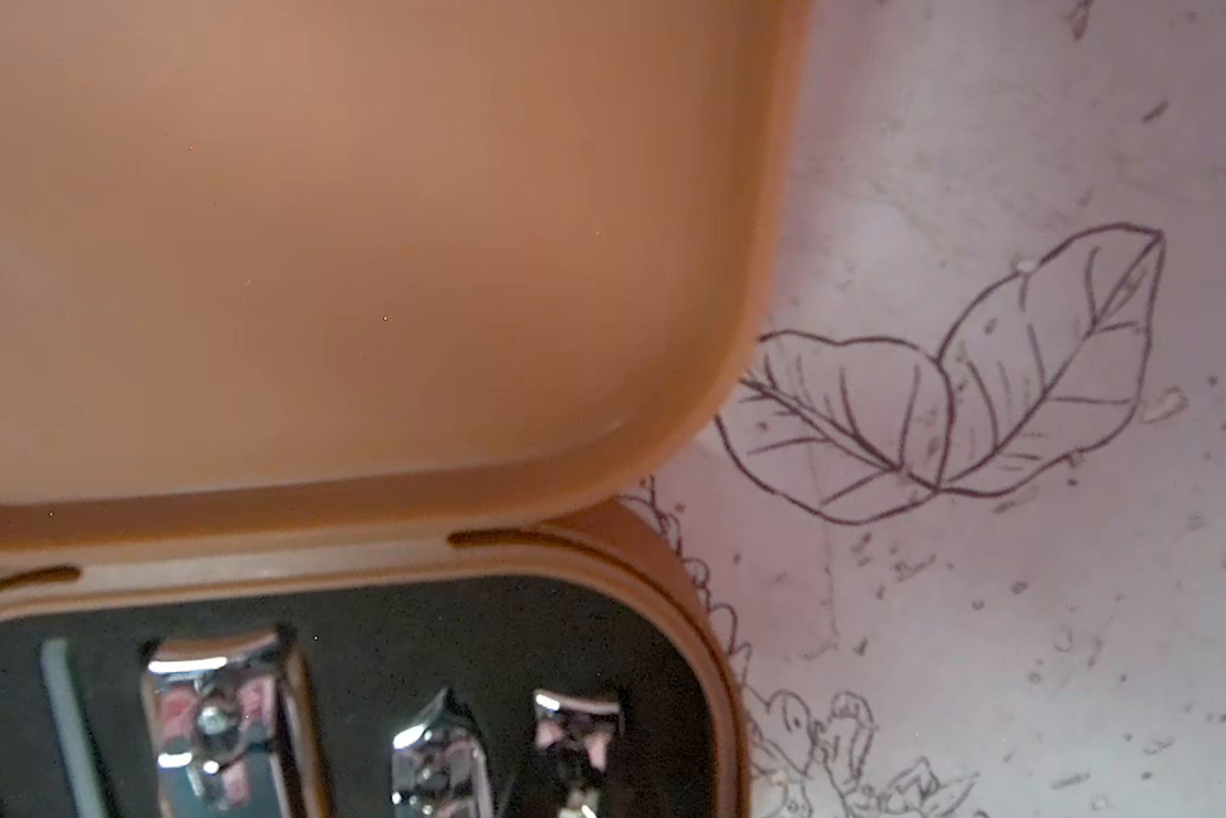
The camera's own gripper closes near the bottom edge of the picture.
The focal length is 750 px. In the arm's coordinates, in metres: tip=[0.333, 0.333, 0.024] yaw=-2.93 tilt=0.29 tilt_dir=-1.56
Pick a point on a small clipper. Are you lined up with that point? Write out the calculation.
Small clipper: at (573, 736)
Going straight down, the gripper lands at: (584, 787)
Gap right in the image ≈ -0.002 m
Gap up in the image ≈ 0.009 m
Image right, in the arm's axes = (cos(yaw), sin(yaw)) = (cos(-2.93), sin(-2.93)) = (-0.978, -0.210)
Image up, in the arm's axes = (-sin(yaw), cos(yaw)) = (0.210, -0.978)
Move = gap right × image right + gap up × image up = -0.002 × (-0.978, -0.210) + 0.009 × (0.210, -0.978) = (0.004, -0.008) m
New position = tip + move = (0.333, 0.333) + (0.004, -0.008) = (0.337, 0.325) m
Length of the move = √(0.004² + (-0.008)²) = 0.009 m
Lined up (within 0.02 m)? 0.009 < 0.02, so yes
